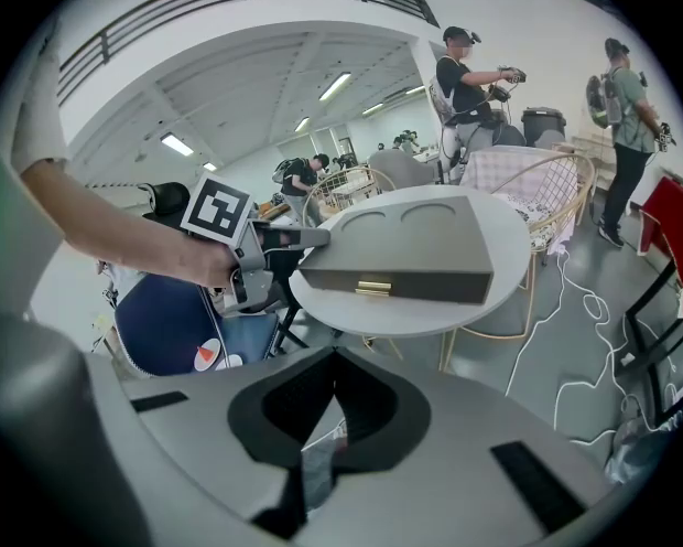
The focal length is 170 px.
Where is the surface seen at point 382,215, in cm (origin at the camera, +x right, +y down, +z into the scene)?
(7.2, -10.1, 27.6)

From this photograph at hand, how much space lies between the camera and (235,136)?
298.2cm

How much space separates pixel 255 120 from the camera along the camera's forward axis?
2.755 meters

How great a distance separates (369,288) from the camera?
19.3 cm

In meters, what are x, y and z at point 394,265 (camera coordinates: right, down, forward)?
(0.056, -0.009, 0.171)

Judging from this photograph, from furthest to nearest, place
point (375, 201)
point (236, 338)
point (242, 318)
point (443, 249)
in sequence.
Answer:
point (242, 318)
point (236, 338)
point (375, 201)
point (443, 249)

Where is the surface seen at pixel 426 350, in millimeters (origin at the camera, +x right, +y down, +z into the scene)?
(400, 361, 700)

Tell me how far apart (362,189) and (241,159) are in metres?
5.174

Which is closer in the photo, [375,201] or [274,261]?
[274,261]

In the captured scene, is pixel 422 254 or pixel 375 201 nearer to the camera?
pixel 422 254

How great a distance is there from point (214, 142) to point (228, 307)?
497.6 cm

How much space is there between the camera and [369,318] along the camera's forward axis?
0.192 meters

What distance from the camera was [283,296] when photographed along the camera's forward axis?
2.325 ft

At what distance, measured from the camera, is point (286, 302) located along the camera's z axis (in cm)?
73.4

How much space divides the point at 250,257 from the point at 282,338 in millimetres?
930

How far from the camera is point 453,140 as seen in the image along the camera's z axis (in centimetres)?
97.3

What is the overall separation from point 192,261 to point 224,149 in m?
5.554

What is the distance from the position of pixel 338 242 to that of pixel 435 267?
15.3cm

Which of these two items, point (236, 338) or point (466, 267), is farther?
point (236, 338)

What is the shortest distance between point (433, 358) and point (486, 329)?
0.303 metres

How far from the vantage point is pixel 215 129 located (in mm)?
2241

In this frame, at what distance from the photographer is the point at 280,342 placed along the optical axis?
3.169ft

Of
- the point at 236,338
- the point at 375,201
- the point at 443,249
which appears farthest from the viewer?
the point at 236,338
